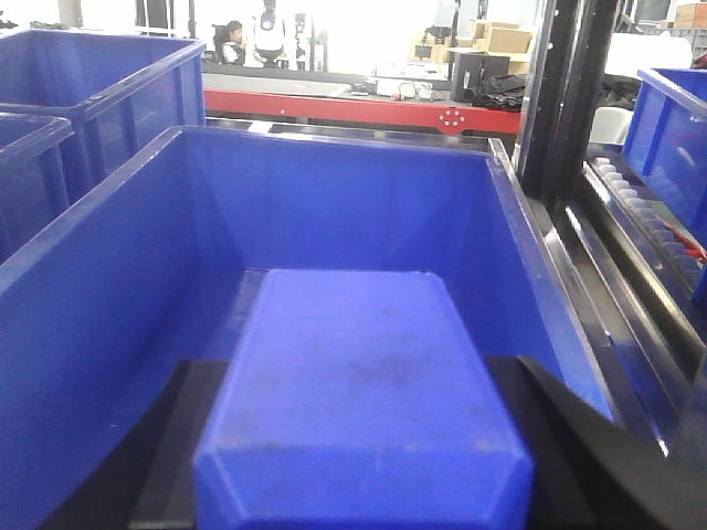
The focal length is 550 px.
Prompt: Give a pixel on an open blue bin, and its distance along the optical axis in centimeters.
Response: (101, 287), 43.0 cm

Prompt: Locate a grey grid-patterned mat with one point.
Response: There isn't a grey grid-patterned mat in this view.

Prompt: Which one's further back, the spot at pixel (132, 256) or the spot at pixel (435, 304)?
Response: The spot at pixel (132, 256).

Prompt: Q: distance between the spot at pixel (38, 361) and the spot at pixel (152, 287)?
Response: 17.3 cm.

